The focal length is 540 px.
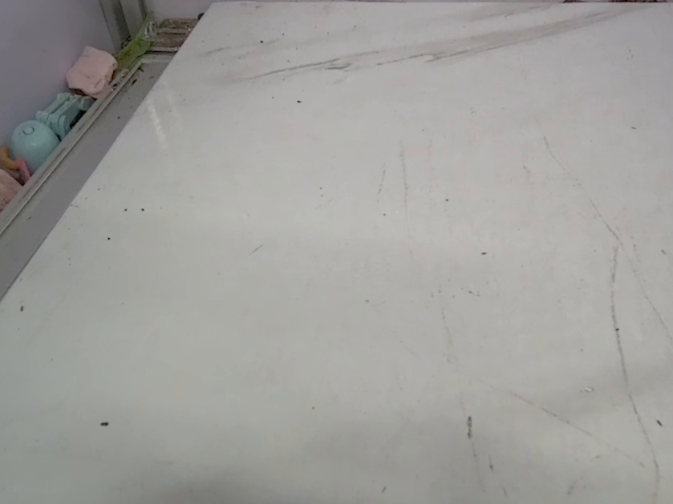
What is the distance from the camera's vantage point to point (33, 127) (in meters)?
0.354

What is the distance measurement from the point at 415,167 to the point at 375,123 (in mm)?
43

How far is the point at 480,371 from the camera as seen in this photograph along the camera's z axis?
0.198m

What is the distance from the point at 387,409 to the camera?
190 mm

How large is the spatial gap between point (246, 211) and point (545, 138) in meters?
0.157

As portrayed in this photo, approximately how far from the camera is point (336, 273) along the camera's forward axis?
0.765 feet

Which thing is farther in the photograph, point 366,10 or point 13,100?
point 366,10

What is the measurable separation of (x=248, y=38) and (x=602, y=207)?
0.849 feet

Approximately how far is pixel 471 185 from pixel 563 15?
0.179 meters

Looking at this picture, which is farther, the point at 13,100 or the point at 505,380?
the point at 13,100

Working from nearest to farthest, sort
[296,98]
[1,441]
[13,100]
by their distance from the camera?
[1,441]
[296,98]
[13,100]

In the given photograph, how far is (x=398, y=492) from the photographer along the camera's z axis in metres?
0.171

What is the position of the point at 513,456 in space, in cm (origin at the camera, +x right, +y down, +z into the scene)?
(5.6, 6.2, 17.7)

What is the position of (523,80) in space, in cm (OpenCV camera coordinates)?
(10.8, -9.3, 32.4)

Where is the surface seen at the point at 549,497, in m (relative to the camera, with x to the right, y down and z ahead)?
(0.064, 0.070, 0.168)

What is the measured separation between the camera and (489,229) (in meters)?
0.245

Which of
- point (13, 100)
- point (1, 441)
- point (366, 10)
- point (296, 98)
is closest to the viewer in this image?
point (1, 441)

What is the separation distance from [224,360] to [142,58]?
0.981ft

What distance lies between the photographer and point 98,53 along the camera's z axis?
1.372 feet

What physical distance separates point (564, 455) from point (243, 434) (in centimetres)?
10.5

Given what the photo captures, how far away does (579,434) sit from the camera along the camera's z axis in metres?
0.181

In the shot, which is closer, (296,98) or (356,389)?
(356,389)

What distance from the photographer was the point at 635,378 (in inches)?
7.62
